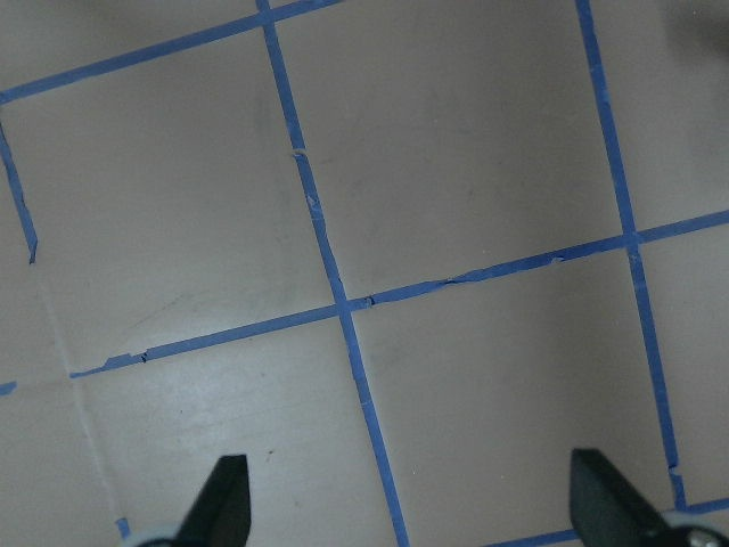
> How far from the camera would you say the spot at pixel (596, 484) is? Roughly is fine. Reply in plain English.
129 mm from the camera.
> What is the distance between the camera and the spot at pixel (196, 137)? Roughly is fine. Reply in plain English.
The depth is 428 mm.
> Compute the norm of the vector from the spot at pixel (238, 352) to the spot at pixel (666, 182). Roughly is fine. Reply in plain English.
approx 374 mm
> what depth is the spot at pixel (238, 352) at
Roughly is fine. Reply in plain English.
451 mm or so.
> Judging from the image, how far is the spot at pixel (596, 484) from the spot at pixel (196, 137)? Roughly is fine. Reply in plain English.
Looks like 393 mm.
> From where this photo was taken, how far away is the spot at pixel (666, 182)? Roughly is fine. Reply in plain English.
Around 411 mm.
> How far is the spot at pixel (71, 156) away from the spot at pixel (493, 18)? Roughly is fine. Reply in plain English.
Close to 359 mm.
